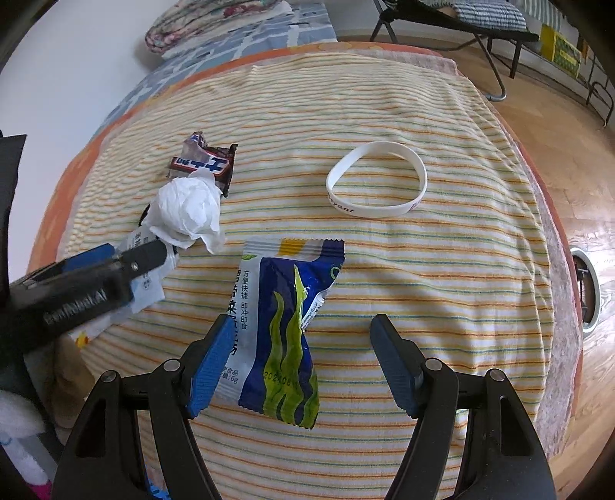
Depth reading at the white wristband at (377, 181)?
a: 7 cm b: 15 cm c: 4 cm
b: 15 cm
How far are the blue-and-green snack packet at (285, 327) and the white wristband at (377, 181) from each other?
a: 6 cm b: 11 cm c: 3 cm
b: 11 cm
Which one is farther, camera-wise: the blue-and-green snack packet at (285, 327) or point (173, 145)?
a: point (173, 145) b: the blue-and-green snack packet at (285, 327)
a: point (173, 145)
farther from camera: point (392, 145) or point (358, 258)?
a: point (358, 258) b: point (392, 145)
b: point (392, 145)
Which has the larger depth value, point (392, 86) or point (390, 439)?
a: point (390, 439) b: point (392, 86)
b: point (392, 86)
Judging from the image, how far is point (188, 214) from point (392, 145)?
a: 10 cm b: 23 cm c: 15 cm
c: 15 cm
